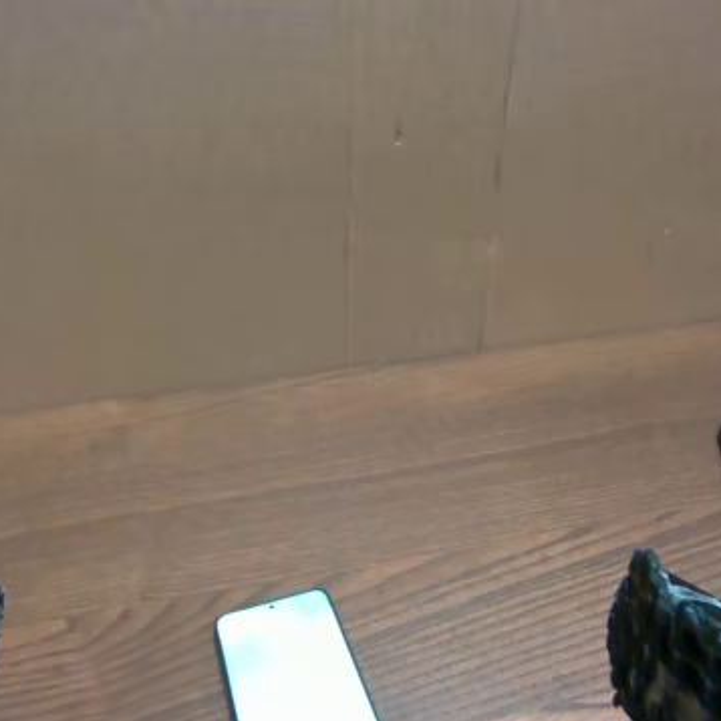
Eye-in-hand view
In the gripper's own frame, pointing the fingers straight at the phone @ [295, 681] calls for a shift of 9 millimetres left and 258 millimetres down.
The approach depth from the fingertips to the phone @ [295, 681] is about 187 millimetres.
